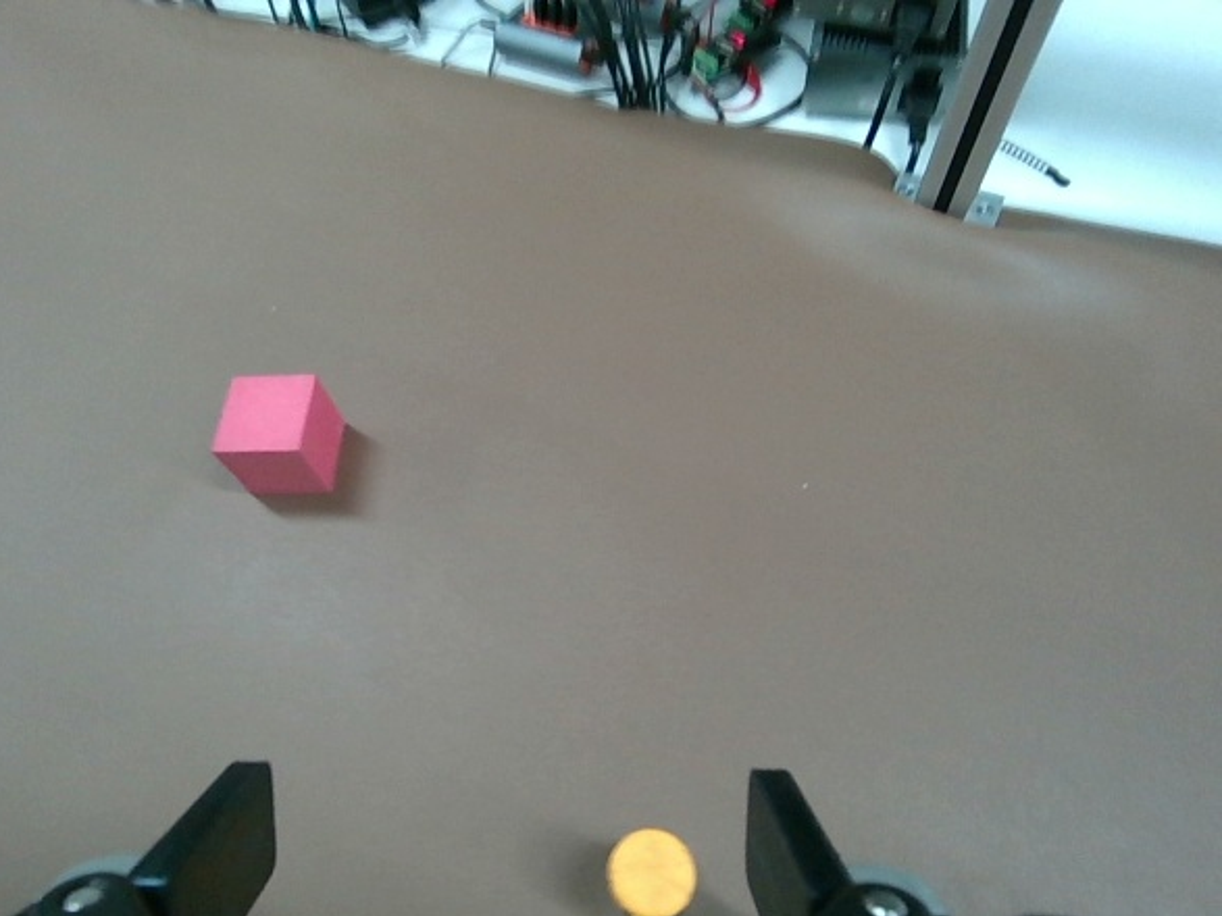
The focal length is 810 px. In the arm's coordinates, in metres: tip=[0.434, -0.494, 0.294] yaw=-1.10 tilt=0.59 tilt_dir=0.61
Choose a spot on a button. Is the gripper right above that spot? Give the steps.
Button: pixel (650, 877)
Where the gripper would land: (601, 890)
Gap right in the picture ≈ 0.026 m
Gap up in the picture ≈ 0.001 m
Picture right, in the arm's axes = (cos(yaw), sin(yaw)) = (cos(-1.10), sin(-1.10)) = (0.454, -0.891)
Picture up, in the arm's axes = (-sin(yaw), cos(yaw)) = (0.891, 0.454)
Move = gap right * picture right + gap up * picture up = 0.026 * (0.454, -0.891) + 0.001 * (0.891, 0.454) = (0.013, -0.023) m
Goal = tip + move = (0.434, -0.494) + (0.013, -0.023) = (0.447, -0.517) m
Distance to move = sqrt(0.013^2 + (-0.023)^2) = 0.026 m
Lined up (within 0.02 m)? 0.026 >= 0.02, so no
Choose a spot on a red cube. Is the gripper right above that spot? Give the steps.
Red cube: pixel (279, 436)
Where the gripper would land: (601, 890)
Gap right in the picture ≈ -0.189 m
Gap up in the picture ≈ 0.263 m
Picture right, in the arm's axes = (cos(yaw), sin(yaw)) = (cos(-1.10), sin(-1.10)) = (0.454, -0.891)
Picture up, in the arm's axes = (-sin(yaw), cos(yaw)) = (0.891, 0.454)
Move = gap right * picture right + gap up * picture up = -0.189 * (0.454, -0.891) + 0.263 * (0.891, 0.454) = (0.149, 0.288) m
Goal = tip + move = (0.434, -0.494) + (0.149, 0.288) = (0.583, -0.206) m
Distance to move = sqrt(0.149^2 + 0.288^2) = 0.324 m
Lined up (within 0.02 m)? 0.324 >= 0.02, so no
